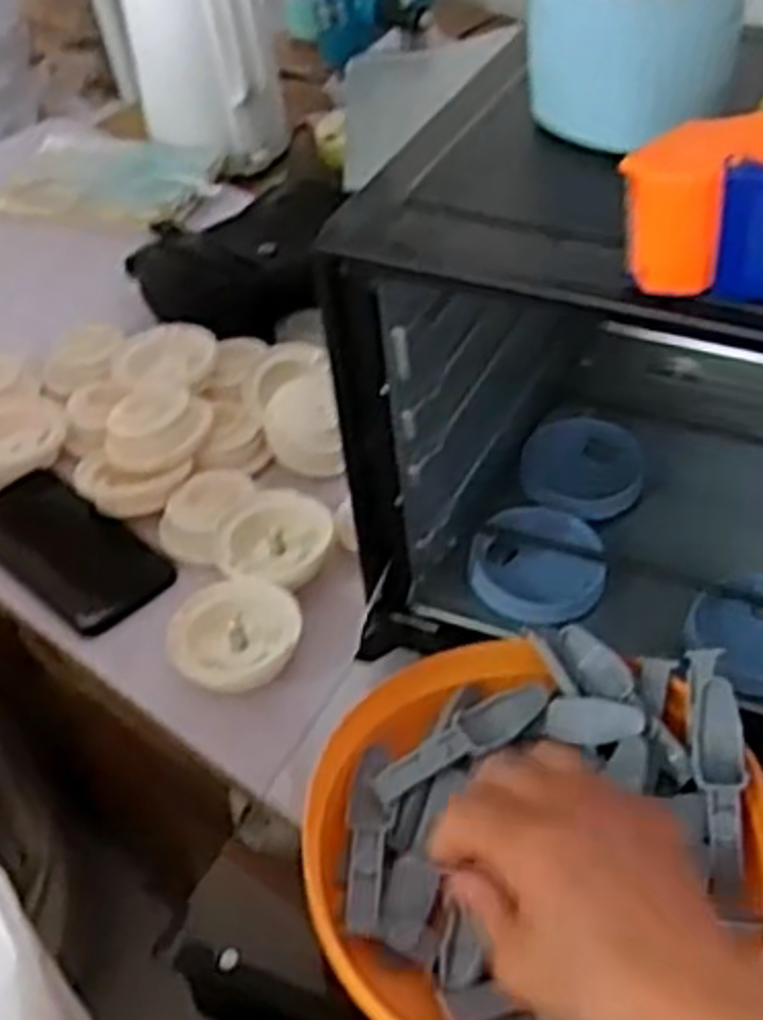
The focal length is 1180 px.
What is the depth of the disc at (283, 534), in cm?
78.1
